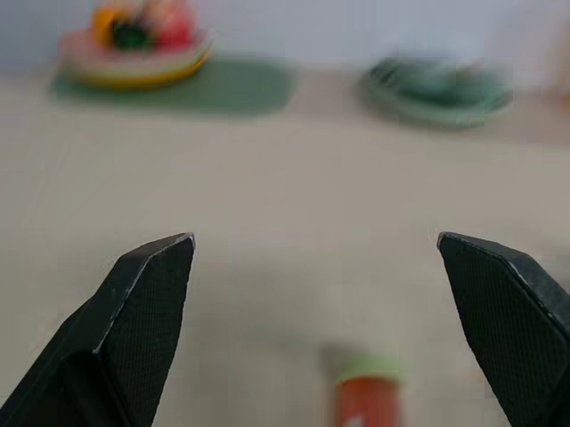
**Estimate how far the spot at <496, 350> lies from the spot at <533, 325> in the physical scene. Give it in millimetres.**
14

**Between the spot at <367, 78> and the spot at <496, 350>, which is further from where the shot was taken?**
spot at <367, 78>

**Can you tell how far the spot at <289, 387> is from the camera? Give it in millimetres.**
175

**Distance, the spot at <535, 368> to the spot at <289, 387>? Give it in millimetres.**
135

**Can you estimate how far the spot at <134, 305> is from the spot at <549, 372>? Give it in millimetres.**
75

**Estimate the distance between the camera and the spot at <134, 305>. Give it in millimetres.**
66

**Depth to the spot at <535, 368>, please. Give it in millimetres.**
63

